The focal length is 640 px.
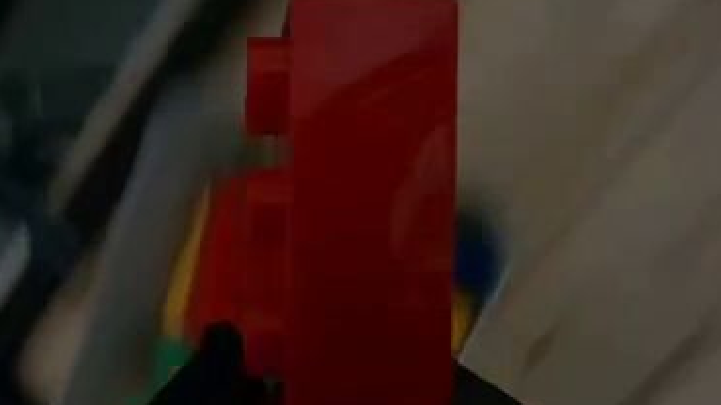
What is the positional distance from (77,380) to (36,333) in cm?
11.2

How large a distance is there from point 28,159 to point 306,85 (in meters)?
0.312

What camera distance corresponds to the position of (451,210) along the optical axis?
0.077m

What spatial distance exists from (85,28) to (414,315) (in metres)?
1.478

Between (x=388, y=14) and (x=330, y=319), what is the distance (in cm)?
3.6

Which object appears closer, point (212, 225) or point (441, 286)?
point (441, 286)

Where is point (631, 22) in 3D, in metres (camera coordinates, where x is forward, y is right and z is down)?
(0.277, 0.107, -0.071)

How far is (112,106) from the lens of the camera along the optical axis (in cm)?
31.9

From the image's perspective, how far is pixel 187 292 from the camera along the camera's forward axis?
0.817ft

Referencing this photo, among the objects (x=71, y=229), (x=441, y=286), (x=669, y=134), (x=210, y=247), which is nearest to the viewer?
(x=441, y=286)

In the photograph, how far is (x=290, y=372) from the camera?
0.074 metres

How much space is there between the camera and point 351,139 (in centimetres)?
7.5

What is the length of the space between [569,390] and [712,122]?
0.389ft

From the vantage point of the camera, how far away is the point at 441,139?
7.7 cm

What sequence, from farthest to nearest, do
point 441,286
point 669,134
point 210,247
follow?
1. point 669,134
2. point 210,247
3. point 441,286

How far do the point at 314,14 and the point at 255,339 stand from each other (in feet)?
0.135

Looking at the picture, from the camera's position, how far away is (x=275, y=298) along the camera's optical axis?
0.081 meters

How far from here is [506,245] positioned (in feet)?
0.924

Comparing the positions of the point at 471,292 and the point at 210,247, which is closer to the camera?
the point at 210,247

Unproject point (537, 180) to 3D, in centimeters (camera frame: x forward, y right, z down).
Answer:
(28.1, 7.3, -0.8)

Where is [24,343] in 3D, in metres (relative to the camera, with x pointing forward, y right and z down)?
(0.328, -0.188, 0.079)

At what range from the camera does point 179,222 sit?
0.258 m

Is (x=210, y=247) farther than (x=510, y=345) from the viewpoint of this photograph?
No
